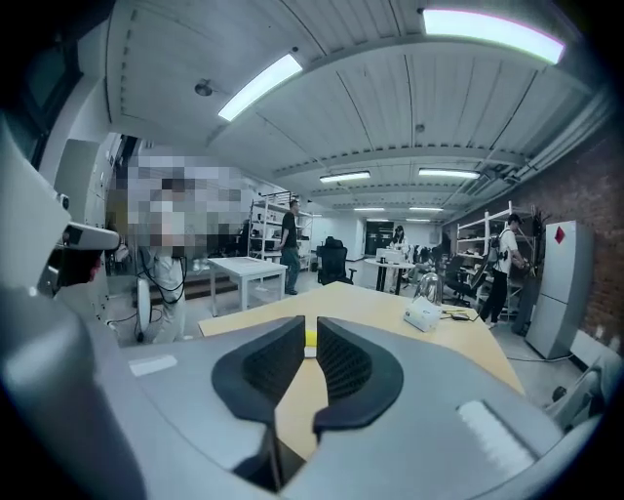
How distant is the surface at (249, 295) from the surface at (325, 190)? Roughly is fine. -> 389 centimetres
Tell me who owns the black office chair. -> Can't tell from the photo.
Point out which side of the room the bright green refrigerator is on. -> The right side, but it's grey, not green.
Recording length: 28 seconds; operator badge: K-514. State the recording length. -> 28 seconds
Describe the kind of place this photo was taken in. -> It is a large indoor workspace with tables, shelves and long ceiling lights.
